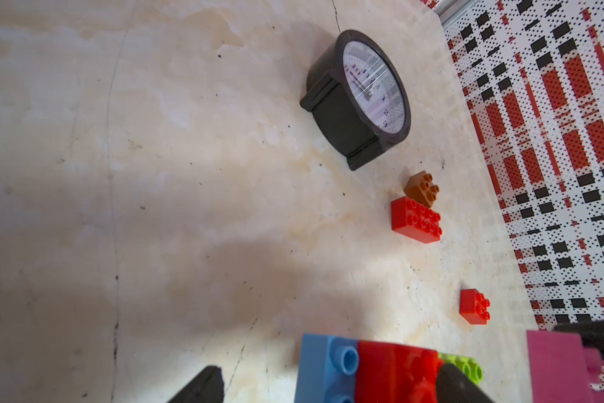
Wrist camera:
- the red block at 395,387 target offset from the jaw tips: Right 1.0 inches, down 0.2 inches, back 0.0 inches
